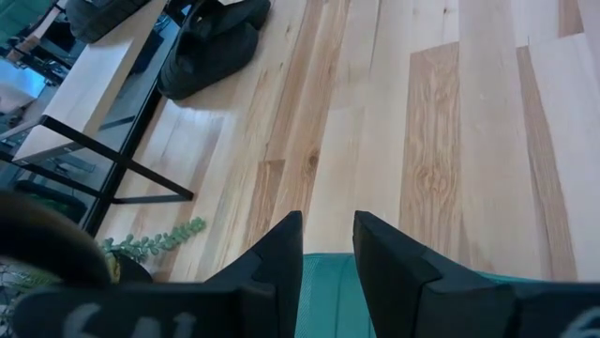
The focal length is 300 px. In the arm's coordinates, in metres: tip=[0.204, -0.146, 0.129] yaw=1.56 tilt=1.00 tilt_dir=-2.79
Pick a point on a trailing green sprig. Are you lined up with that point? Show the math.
Trailing green sprig: pixel (165, 240)
Where the gripper would land if lowered straight down: (414, 291)
Gap right in the picture ≈ -0.283 m
Gap up in the picture ≈ 0.083 m
Picture right, in the arm's axes = (cos(yaw), sin(yaw)) = (cos(1.56), sin(1.56)) = (0.011, 1.000)
Picture up, in the arm's axes = (-sin(yaw), cos(yaw)) = (-1.000, 0.011)
Move = gap right × picture right + gap up × picture up = -0.283 × (0.011, 1.000) + 0.083 × (-1.000, 0.011) = (-0.086, -0.282) m
Goal = tip + move = (0.204, -0.146) + (-0.086, -0.282) = (0.118, -0.428) m
Length of the move = √((-0.086)² + (-0.282)²) = 0.295 m
Lined up (within 0.02 m)? 0.295 ≥ 0.02, so no
